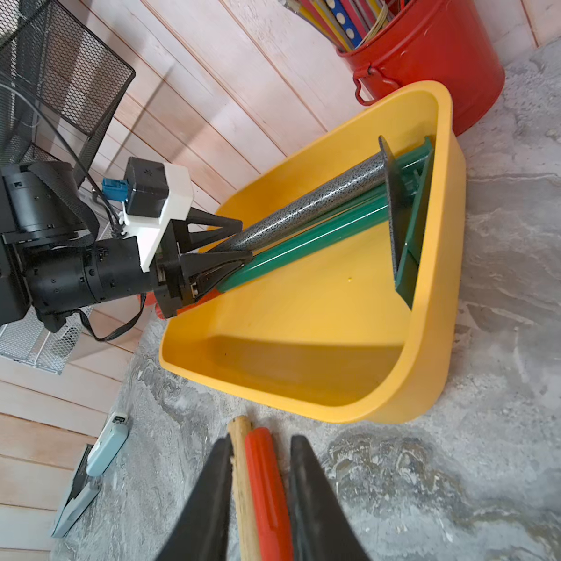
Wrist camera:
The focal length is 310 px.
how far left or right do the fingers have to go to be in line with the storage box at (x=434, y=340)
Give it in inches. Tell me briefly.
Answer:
3.6 in to the right.
